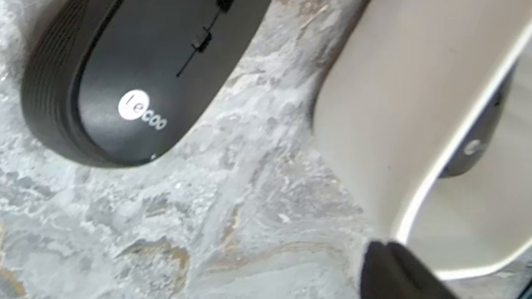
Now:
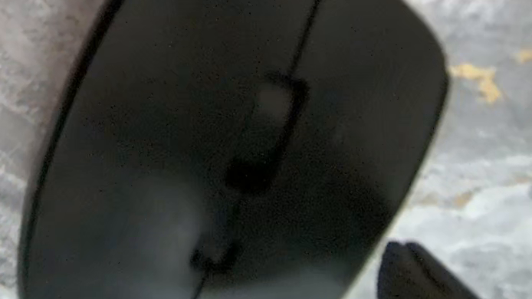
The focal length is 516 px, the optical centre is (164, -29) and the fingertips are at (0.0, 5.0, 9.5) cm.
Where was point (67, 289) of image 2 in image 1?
[116, 60]
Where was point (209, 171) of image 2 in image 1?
out of view
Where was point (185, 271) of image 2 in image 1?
[185, 49]
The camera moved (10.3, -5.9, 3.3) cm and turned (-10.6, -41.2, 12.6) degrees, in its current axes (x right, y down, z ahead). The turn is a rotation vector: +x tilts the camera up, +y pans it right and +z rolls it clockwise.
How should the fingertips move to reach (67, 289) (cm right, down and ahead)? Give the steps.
Match in image 1: (116, 60)
Lens distortion: small
Corrected for the turn = (116, 60) rotated by (10.6, 41.2, -12.6) degrees = (548, -69)
Shift in x = 548 − 67 = 481 px
Pixels from centre = 548 − 164 = 384 px
Depth = (focal length × move right − pixels from centre × move ahead) / shift = (516 × 10.3 − 384 × 3.3) / 481 = (5314.8 − 1267.2) / 481 = 4047.6 / 481 = 8.4 cm
Right of the camera ≈ -1.6 cm
Down from the camera ≈ 4.8 cm
From the fingertips = (right, down, depth) − fingertips = (-1.6, 4.8, 8.4) − (0.0, 5.0, 9.5) = (-1.6, -0.2, -1.1) cm
Between the fingers? yes
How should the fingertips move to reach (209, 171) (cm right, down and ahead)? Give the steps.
Match in image 1: out of view, so can't triangulate
Estimated depth ≈ 7.3 cm
Right of the camera ≈ 0.6 cm
Down from the camera ≈ 2.6 cm
From the fingertips = (right, down, depth) − fingertips = (0.6, 2.6, 7.3) − (0.0, 5.0, 9.5) = (0.6, -2.4, -2.2) cm
Between the fingers? no
